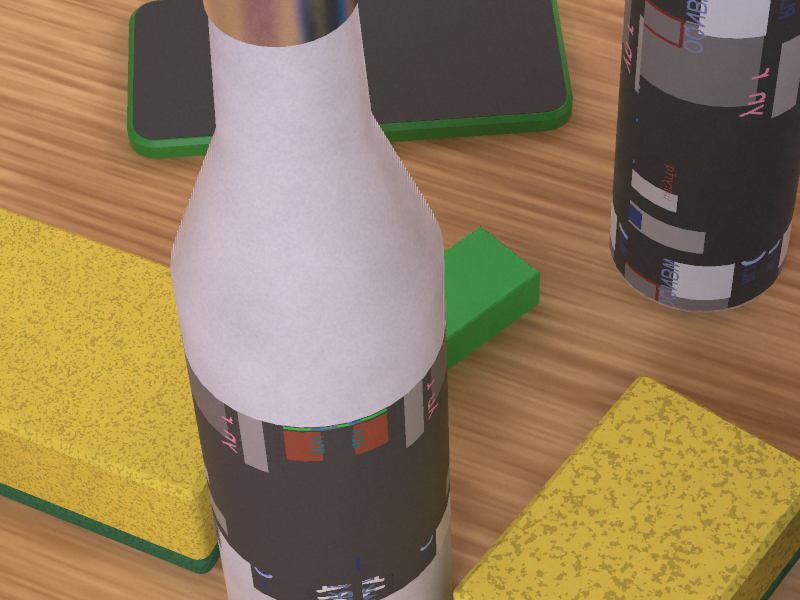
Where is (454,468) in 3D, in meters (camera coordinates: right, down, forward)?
(0.015, 0.047, 0.595)

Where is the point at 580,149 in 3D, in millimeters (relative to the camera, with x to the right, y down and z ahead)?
(57, -48, 673)

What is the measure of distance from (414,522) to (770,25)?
0.155 metres

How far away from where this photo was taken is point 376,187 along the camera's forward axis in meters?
0.435

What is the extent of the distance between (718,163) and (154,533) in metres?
0.182

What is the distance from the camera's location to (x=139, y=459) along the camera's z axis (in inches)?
21.80

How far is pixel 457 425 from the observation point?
60.5cm

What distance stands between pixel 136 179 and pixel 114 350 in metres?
0.107

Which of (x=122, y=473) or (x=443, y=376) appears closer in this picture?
(x=443, y=376)

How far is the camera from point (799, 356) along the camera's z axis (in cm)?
61.7

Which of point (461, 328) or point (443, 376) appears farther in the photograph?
point (461, 328)

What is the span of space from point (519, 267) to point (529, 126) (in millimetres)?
69

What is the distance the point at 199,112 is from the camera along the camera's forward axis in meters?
0.677

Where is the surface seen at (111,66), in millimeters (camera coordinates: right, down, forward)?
(-96, -77, 704)

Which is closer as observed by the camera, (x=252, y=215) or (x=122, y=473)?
(x=252, y=215)

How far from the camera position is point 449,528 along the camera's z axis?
54.0cm

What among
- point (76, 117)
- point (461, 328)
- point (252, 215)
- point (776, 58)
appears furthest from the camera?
point (76, 117)

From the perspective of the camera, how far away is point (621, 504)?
1.787 feet

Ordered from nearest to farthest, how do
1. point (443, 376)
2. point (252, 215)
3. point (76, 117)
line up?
point (252, 215) → point (443, 376) → point (76, 117)

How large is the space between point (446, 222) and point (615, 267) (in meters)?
0.054

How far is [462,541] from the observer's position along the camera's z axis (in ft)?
1.902

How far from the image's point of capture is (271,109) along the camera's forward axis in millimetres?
410

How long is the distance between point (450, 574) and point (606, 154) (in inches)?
6.80
